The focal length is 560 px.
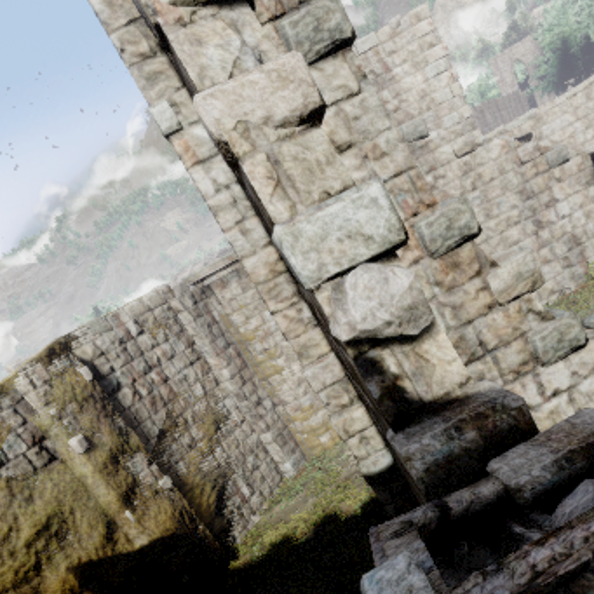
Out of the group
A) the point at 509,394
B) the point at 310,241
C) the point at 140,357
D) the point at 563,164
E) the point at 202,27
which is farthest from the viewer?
the point at 563,164

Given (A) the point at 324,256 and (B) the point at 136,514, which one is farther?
(B) the point at 136,514

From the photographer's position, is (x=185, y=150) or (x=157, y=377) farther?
(x=157, y=377)

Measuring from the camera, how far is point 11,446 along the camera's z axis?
10.7 m

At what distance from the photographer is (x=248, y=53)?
14.1ft

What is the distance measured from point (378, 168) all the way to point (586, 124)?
59.8ft

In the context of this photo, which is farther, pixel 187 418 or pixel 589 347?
pixel 187 418

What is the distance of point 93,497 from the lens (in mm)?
11386

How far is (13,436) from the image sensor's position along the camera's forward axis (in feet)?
35.4

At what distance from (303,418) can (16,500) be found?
7748 mm

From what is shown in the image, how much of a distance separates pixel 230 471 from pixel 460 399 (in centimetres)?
1218

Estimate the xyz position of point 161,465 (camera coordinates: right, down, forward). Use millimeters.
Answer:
(-3044, 3935, 12984)

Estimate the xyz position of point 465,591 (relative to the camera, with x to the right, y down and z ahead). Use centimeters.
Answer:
(49, 86, 146)

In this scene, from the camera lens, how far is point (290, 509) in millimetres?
13867

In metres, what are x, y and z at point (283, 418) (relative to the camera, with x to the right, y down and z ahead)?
(-0.36, 3.67, 16.47)

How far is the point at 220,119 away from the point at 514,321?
14.3 feet

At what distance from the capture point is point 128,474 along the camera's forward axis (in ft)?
38.9

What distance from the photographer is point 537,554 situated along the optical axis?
4.70ft

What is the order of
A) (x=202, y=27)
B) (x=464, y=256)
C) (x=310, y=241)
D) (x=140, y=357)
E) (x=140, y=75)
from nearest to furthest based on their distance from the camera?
(x=310, y=241) → (x=202, y=27) → (x=140, y=75) → (x=464, y=256) → (x=140, y=357)

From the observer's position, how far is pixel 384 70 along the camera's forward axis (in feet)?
66.7

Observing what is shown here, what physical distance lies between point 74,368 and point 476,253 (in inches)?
347

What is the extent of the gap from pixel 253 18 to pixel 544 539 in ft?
13.4

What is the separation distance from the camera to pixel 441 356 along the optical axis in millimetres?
3509
